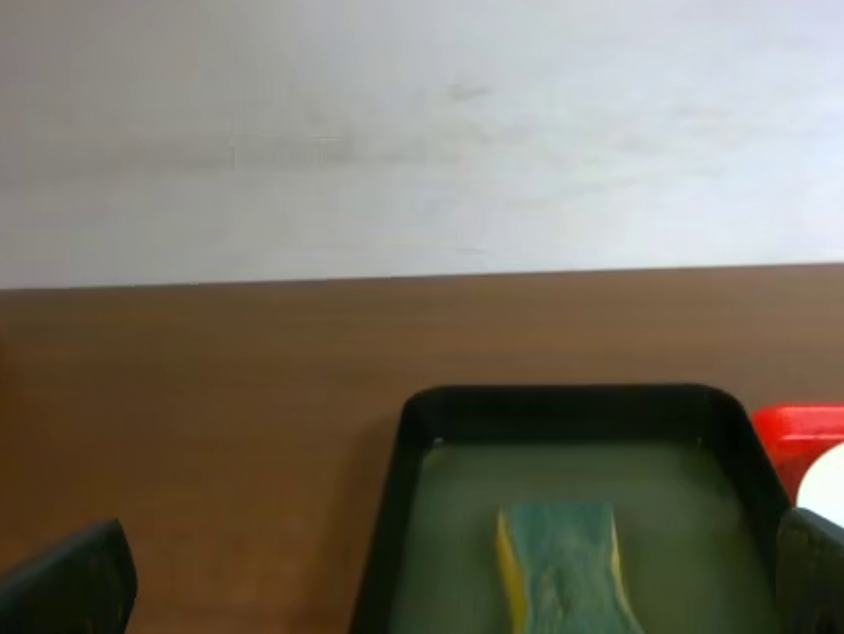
- Is the sponge located at (570, 588) within a radius of 10 inches around the gripper fingertips?
= yes
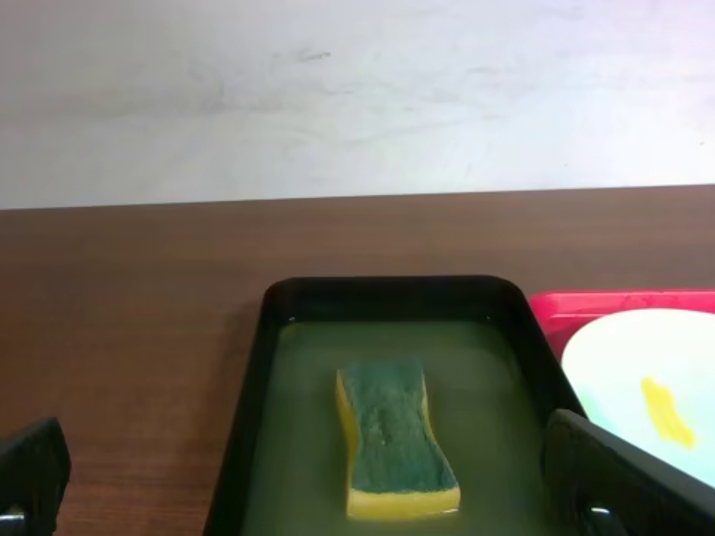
- Is the sponge located at (393, 436) within a radius of 10 inches around the gripper fingertips?
= yes
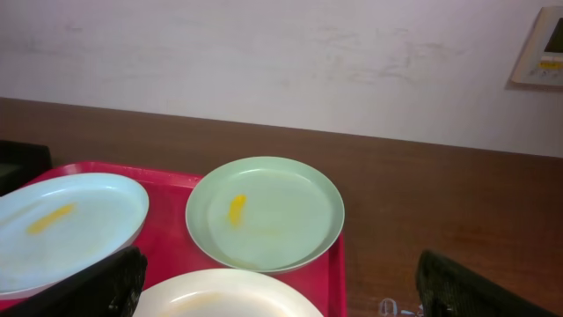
- Is the white plate located at (230, 296) within a radius of 3 inches around the gripper fingertips?
= no
